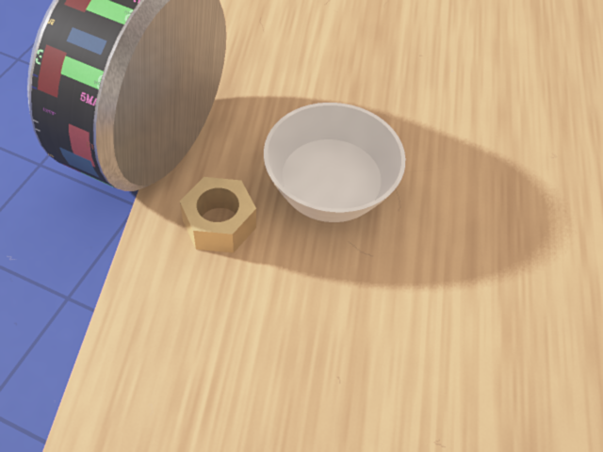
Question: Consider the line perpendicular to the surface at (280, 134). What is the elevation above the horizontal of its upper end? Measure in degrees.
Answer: 21 deg

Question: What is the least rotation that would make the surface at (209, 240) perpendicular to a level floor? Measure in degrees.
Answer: 0 deg

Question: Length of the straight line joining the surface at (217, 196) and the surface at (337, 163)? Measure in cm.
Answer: 5 cm

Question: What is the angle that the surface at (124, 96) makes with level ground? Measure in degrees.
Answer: 90 deg

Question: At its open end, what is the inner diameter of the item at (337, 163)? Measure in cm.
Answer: 5 cm

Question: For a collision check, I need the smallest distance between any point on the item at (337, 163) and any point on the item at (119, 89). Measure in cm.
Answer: 3 cm

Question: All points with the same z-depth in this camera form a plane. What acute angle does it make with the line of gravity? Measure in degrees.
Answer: 56 deg

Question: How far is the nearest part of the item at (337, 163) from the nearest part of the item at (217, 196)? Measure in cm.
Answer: 1 cm

